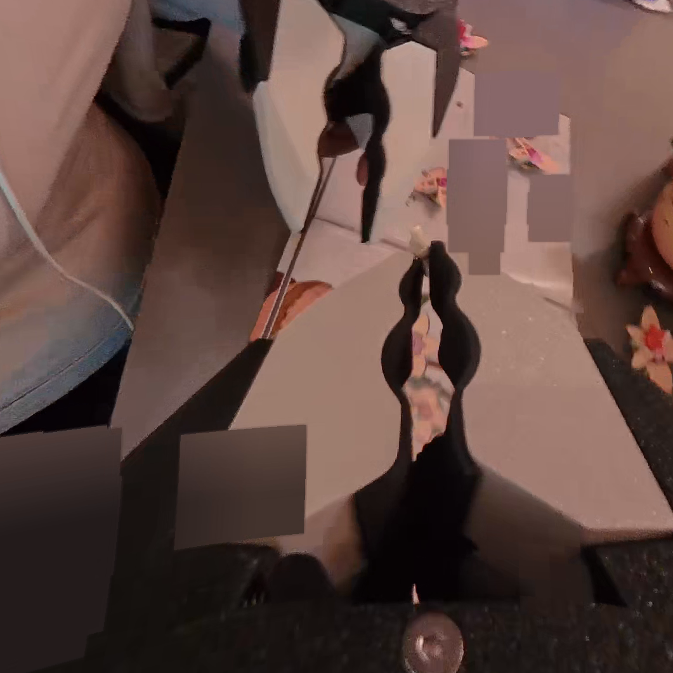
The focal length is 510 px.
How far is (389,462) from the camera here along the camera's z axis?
0.241 ft

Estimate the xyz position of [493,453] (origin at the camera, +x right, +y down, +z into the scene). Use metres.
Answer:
(0.023, 0.017, 0.072)

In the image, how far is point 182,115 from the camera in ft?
1.19

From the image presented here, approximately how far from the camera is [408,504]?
23.4 centimetres

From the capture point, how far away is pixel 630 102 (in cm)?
43.0

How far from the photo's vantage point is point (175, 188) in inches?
11.29

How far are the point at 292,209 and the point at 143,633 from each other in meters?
0.16

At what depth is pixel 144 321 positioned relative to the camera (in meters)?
0.25

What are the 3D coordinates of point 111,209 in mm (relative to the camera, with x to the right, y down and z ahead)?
(-125, -75, 322)

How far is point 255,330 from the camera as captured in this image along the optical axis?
25.9 cm

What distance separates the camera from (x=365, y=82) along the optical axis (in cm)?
21.9

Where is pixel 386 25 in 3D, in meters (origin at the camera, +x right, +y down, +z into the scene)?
(0.023, -0.138, 0.215)

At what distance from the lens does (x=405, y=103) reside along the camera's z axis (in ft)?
0.69
